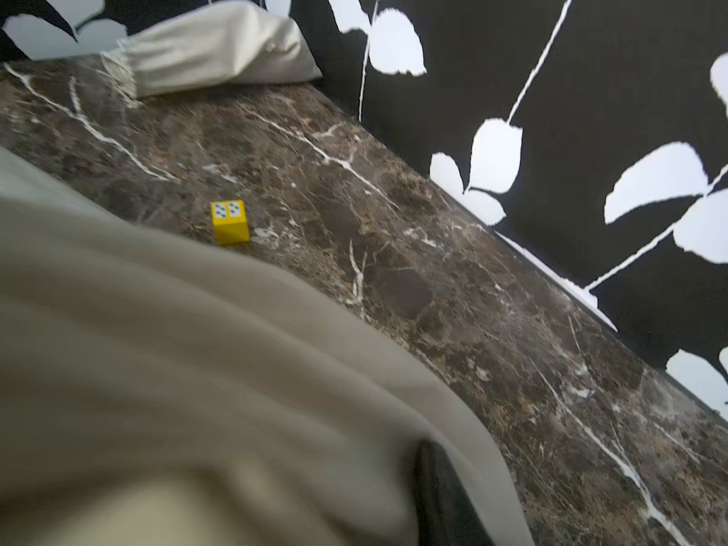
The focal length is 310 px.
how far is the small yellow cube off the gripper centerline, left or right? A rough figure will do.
Left: 148 mm.
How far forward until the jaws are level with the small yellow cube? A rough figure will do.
223 mm.
